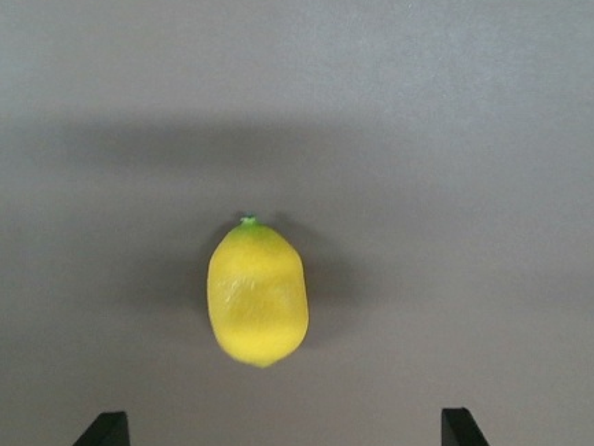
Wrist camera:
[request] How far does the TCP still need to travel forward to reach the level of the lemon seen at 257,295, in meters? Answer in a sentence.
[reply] The remaining forward travel before the fingers are even with the lemon seen at 257,295 is 0.140 meters.
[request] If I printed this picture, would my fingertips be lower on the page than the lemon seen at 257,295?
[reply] Yes.
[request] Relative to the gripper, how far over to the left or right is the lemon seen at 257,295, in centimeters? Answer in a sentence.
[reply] Seen from the wrist camera, the lemon seen at 257,295 is offset from the fingertips by 2.4 centimeters to the left.
